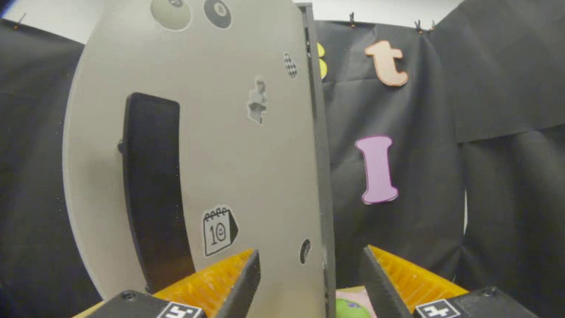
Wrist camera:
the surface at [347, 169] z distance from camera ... 0.97 m.
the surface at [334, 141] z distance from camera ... 0.98 m.
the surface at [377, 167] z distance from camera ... 0.94 m.
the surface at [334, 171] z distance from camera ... 0.98 m.
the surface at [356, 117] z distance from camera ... 0.97 m.
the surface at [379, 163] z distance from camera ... 0.94 m.
